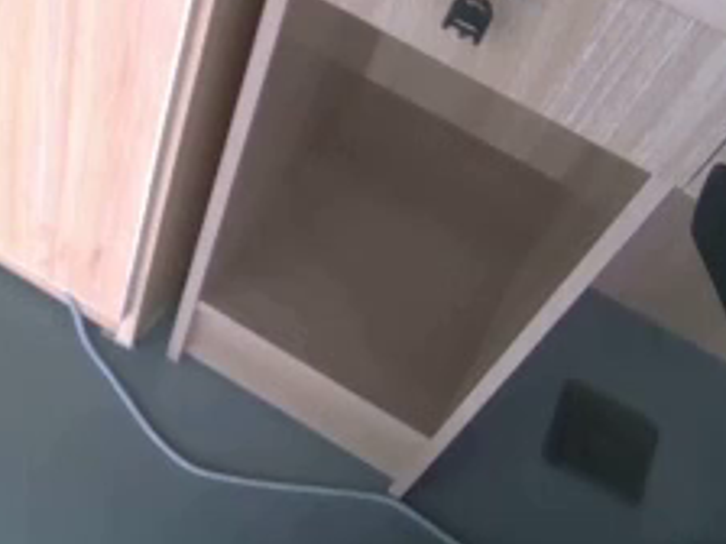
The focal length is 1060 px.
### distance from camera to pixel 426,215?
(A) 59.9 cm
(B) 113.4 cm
(B)

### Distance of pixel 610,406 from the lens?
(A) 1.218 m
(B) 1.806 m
(A)

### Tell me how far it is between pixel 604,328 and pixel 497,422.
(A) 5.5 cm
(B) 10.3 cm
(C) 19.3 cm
(C)

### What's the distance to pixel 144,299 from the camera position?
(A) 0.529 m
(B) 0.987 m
(B)

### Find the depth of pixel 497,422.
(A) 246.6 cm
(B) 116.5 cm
(B)

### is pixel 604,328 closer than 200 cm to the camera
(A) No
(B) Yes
(B)

